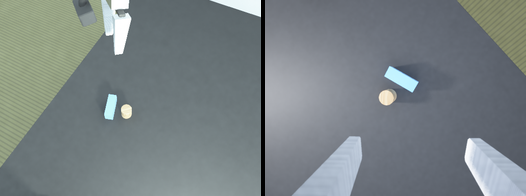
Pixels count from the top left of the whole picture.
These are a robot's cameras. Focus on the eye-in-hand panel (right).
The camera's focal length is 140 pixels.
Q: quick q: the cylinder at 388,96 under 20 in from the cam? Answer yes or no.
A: yes
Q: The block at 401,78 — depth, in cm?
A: 31.3
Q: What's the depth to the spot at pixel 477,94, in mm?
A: 322
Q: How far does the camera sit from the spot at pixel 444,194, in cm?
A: 37.4
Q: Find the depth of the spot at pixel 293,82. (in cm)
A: 41.4
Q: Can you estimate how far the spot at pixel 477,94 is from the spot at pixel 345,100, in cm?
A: 34.0
